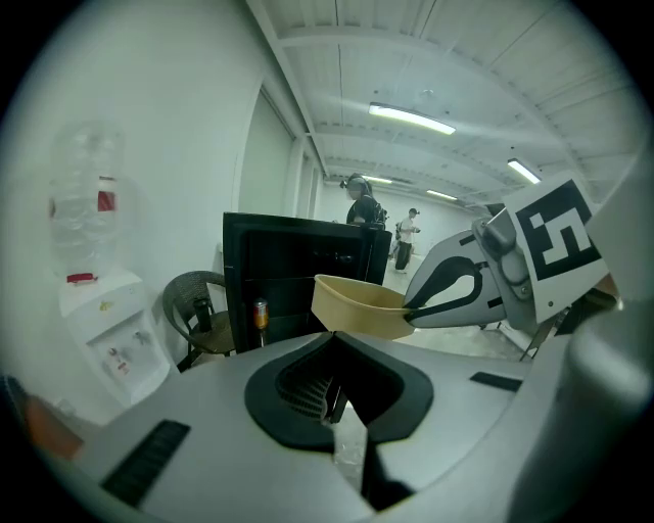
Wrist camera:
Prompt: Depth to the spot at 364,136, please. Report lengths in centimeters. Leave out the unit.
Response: 239

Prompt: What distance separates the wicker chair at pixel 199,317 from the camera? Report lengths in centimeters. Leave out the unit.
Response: 72

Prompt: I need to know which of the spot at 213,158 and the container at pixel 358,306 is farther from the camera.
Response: spot at 213,158

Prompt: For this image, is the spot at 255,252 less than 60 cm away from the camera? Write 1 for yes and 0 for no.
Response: 1

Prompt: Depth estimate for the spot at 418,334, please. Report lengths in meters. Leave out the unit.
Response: 1.50

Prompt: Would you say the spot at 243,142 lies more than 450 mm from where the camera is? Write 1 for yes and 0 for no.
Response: 1

